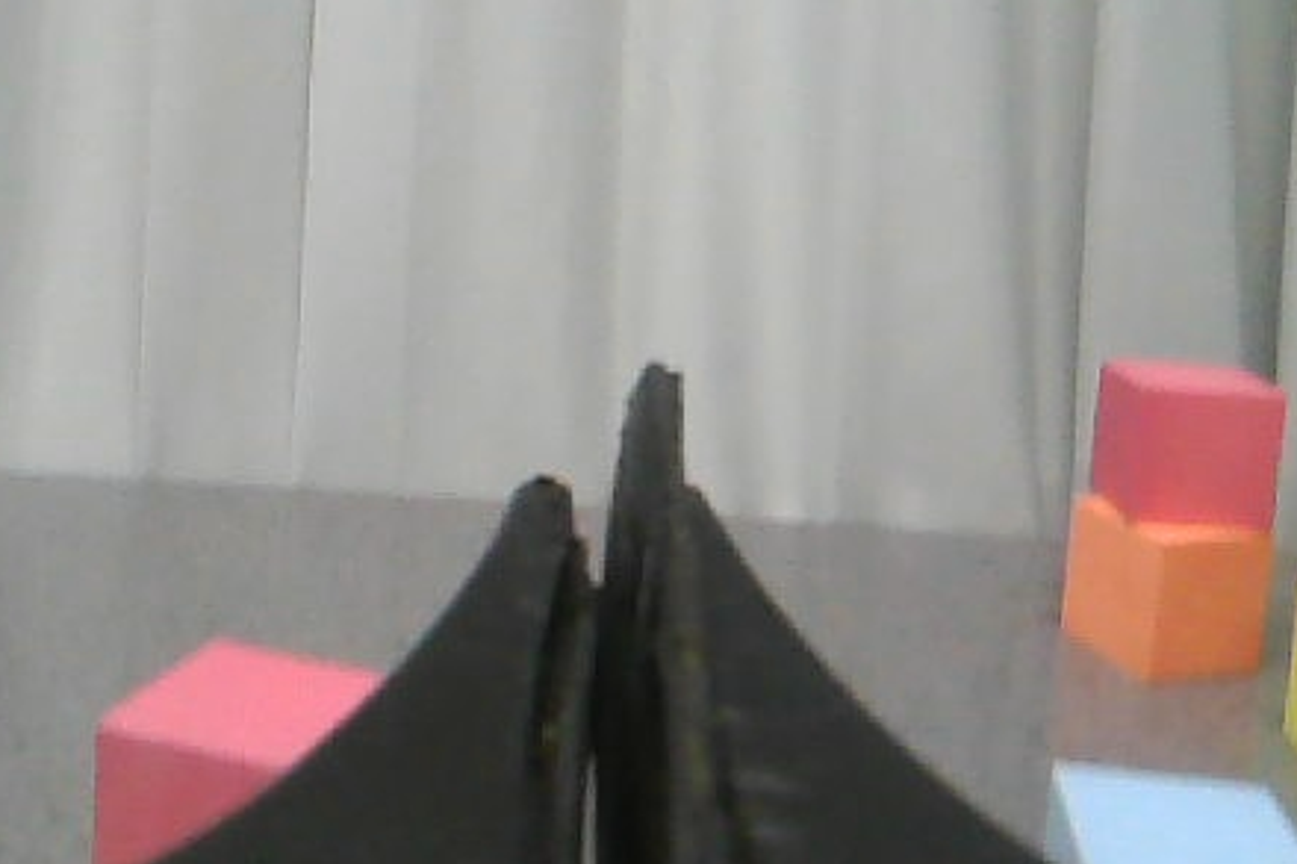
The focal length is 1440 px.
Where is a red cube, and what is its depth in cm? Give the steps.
Location: (1189, 437)
Edges: (1182, 521), (1194, 362)
Span in the image = √((1194 − 1182)² + (521 − 362)²) = 159 px
Physical span ≈ 7.2 cm
Depth = focal length × physical span / span in the image = 1440 × 7.2 / 159 = 65.2 cm
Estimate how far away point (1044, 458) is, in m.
0.815
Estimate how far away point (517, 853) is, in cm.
6.5
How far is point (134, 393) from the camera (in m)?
0.832
